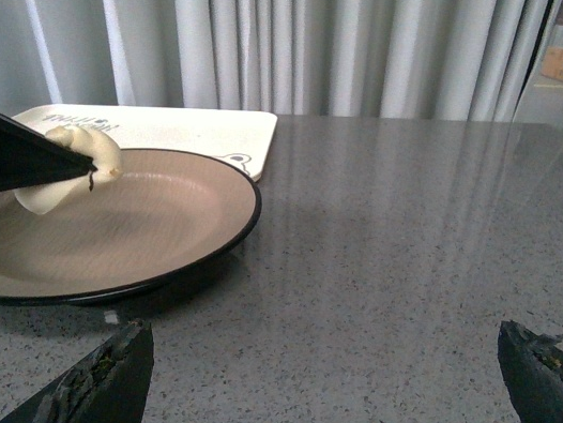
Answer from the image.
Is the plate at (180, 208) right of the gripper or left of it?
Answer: left
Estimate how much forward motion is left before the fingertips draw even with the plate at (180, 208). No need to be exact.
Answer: 24 cm
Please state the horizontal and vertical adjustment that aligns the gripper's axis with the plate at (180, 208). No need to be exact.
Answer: 9 cm to the left, 9 cm down
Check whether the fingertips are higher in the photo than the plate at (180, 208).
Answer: no
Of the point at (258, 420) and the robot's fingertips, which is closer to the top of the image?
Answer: the robot's fingertips
